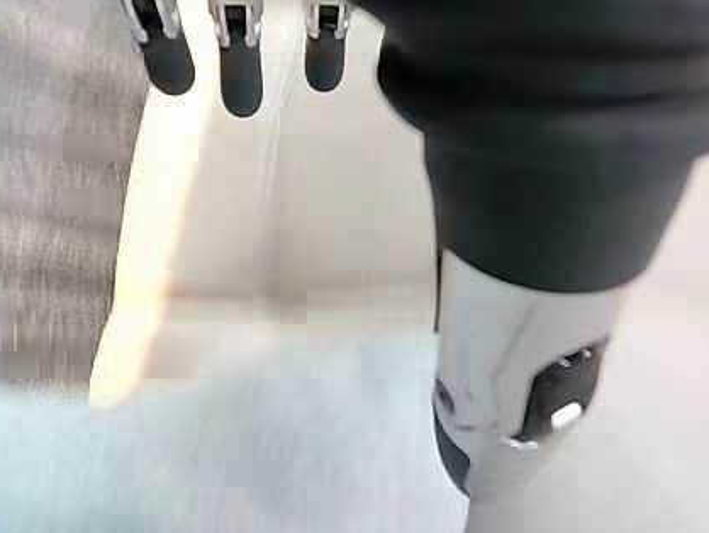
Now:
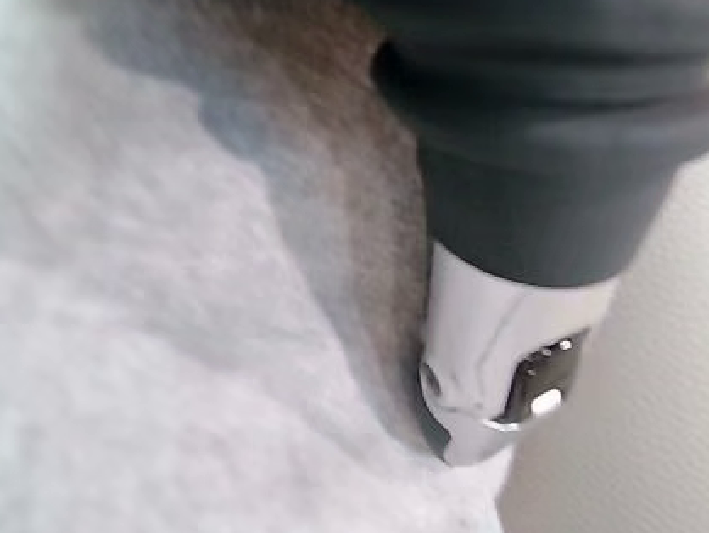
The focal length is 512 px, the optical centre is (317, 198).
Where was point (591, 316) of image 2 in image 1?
on the gripper
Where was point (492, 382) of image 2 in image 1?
moved
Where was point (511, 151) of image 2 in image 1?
on the gripper
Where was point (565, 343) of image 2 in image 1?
on the gripper
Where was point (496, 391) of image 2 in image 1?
moved
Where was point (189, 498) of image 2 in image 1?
out of view
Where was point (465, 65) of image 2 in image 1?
on the gripper
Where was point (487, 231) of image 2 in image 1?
on the gripper
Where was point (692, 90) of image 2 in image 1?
on the gripper
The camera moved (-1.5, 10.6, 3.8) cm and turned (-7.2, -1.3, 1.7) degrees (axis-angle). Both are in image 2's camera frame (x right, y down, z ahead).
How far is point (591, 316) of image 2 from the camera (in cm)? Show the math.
In image 1: it moves with the camera, so can't triangulate
Depth ≈ 8.1 cm
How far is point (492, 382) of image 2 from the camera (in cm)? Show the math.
In image 1: it moved, so can't triangulate
Depth ≈ 8.6 cm
